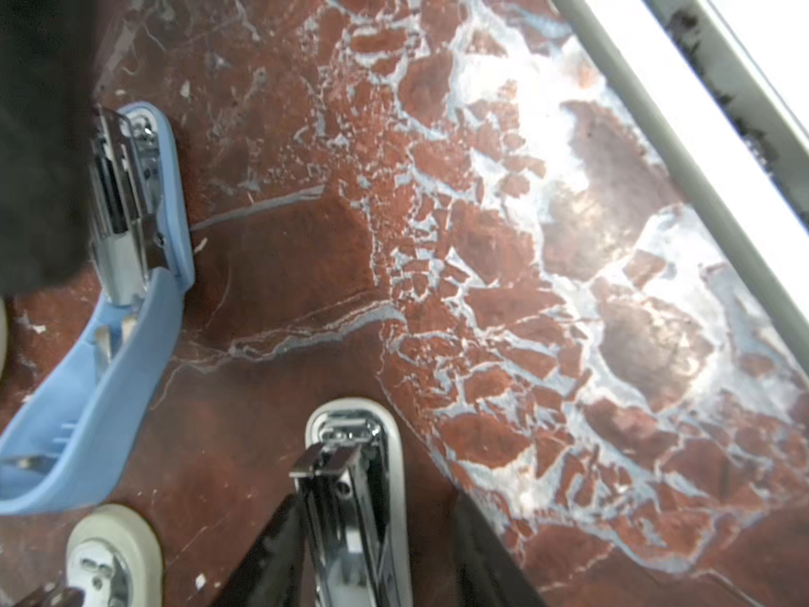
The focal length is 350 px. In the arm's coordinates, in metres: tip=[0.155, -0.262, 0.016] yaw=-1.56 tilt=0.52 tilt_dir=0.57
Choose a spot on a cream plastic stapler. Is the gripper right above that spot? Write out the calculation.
Cream plastic stapler: at (356, 477)
Where the gripper would land: (376, 515)
Gap right in the image ≈ -0.002 m
Gap up in the image ≈ 0.014 m
Image right, in the arm's axes = (cos(yaw), sin(yaw)) = (cos(-1.56), sin(-1.56)) = (0.011, -1.000)
Image up, in the arm's axes = (-sin(yaw), cos(yaw)) = (1.000, 0.011)
Move = gap right × image right + gap up × image up = -0.002 × (0.011, -1.000) + 0.014 × (1.000, 0.011) = (0.014, 0.002) m
Target = tip + move = (0.155, -0.262) + (0.014, 0.002) = (0.169, -0.260) m
Length of the move = √(0.014² + 0.002²) = 0.014 m
Lined up (within 0.02 m)? 0.014 < 0.02, so yes
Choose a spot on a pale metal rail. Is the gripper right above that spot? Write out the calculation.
Pale metal rail: at (748, 190)
Where the gripper would land: (376, 515)
Gap right in the image ≈ 0.085 m
Gap up in the image ≈ 0.077 m
Image right, in the arm's axes = (cos(yaw), sin(yaw)) = (cos(-1.56), sin(-1.56)) = (0.011, -1.000)
Image up, in the arm's axes = (-sin(yaw), cos(yaw)) = (1.000, 0.011)
Move = gap right × image right + gap up × image up = 0.085 × (0.011, -1.000) + 0.077 × (1.000, 0.011) = (0.078, -0.084) m
Target = tip + move = (0.155, -0.262) + (0.078, -0.084) = (0.233, -0.346) m
Length of the move = √(0.078² + (-0.084)²) = 0.115 m
Lined up (within 0.02 m)? 0.115 ≥ 0.02, so no
